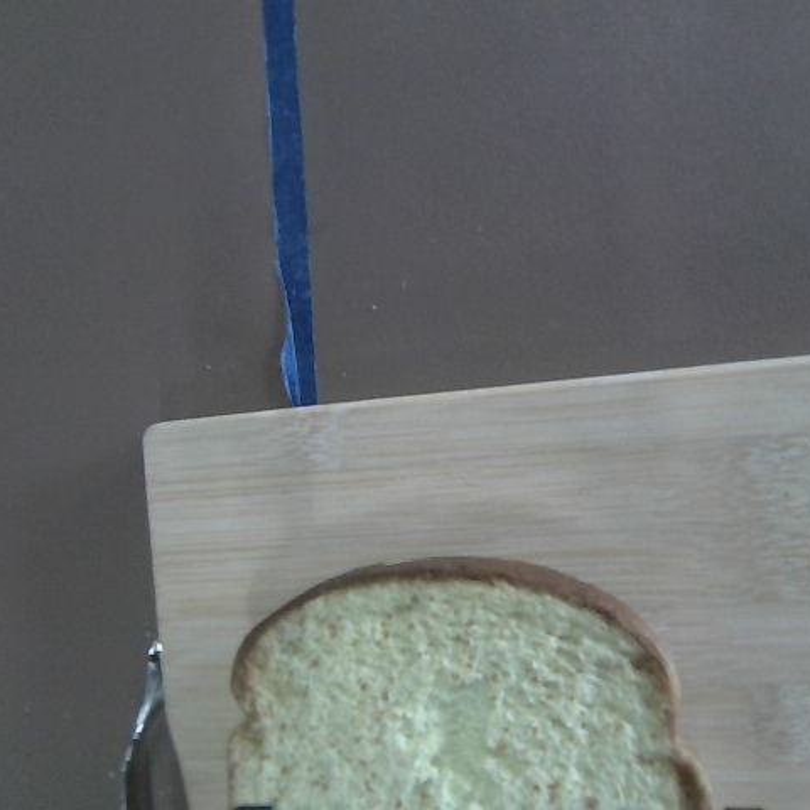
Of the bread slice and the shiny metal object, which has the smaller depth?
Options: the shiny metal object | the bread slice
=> the bread slice
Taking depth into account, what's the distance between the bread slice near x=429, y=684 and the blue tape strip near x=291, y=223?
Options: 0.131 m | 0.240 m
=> 0.131 m
